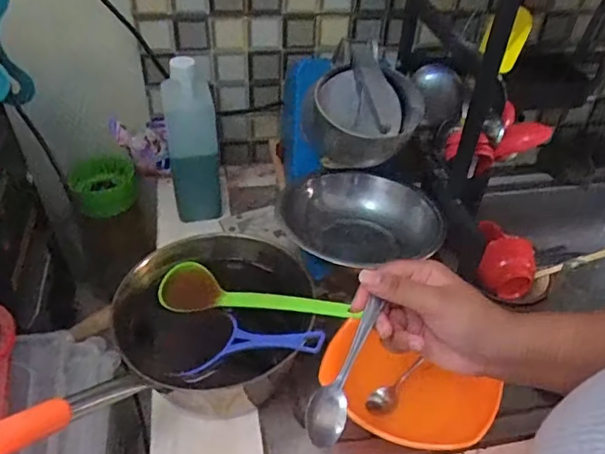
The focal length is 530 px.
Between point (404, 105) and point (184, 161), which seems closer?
point (404, 105)

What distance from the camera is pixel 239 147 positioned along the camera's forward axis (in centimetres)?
86.8

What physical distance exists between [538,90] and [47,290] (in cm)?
78.2

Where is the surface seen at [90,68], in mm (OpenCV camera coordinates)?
(-288, -215, 723)

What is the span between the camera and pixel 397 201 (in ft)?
2.083

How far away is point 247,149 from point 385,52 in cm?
26.8

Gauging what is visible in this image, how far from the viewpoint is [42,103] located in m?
0.758

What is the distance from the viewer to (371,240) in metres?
0.626

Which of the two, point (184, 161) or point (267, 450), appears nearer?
point (267, 450)

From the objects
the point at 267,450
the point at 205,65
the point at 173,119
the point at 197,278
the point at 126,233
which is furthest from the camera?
the point at 126,233

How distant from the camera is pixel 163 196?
0.760 meters

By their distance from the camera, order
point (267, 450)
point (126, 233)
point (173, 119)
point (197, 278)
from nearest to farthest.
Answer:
point (267, 450), point (197, 278), point (173, 119), point (126, 233)

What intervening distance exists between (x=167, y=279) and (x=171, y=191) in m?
0.208

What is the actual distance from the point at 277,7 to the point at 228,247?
1.140 ft

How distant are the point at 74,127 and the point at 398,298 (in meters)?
0.608

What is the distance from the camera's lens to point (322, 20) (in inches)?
29.40

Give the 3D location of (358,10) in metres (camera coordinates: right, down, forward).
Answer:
(0.079, -0.305, 0.742)

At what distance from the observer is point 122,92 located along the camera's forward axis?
0.757 metres

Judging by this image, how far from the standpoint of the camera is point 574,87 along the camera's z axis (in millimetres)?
845

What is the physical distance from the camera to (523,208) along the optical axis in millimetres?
909

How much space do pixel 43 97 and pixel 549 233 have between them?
84.5 centimetres

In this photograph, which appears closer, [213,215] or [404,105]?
[404,105]

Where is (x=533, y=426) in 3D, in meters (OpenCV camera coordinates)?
(0.241, 0.208, 0.551)
